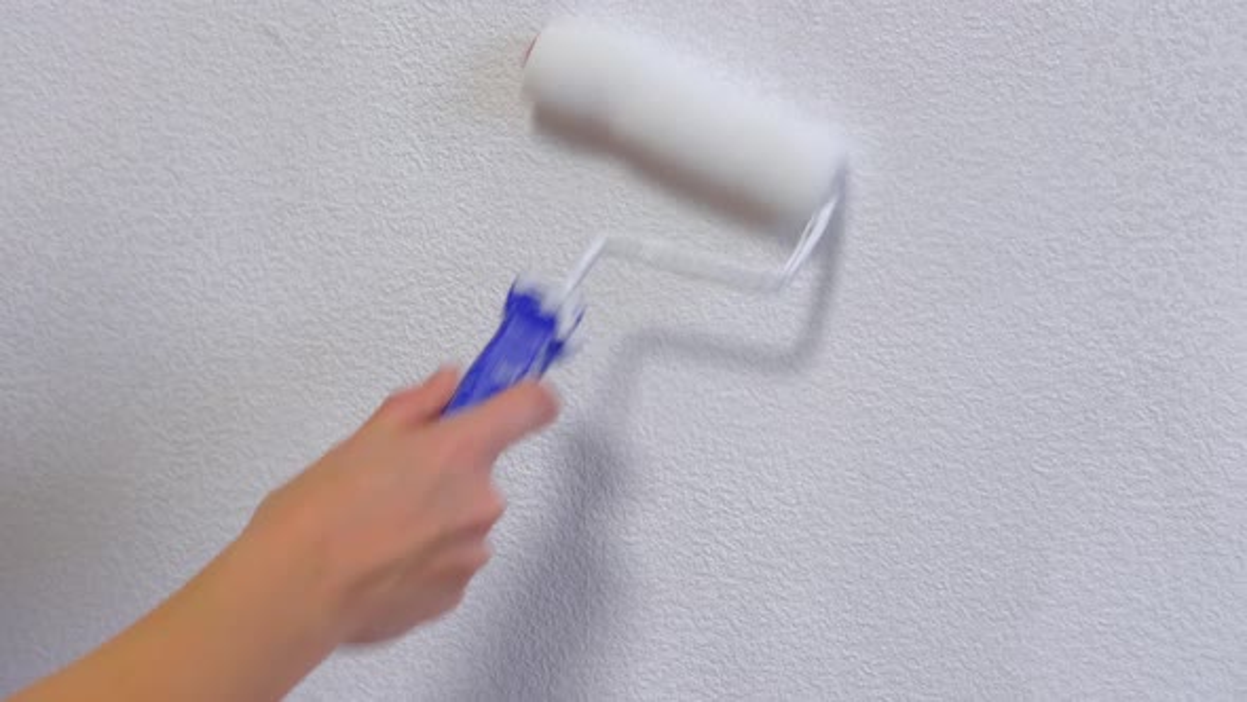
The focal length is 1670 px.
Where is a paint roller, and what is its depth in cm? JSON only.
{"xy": [671, 151], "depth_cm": 76.8}
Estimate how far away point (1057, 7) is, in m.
0.74
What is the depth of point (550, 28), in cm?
77.2
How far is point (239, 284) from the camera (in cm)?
82.4
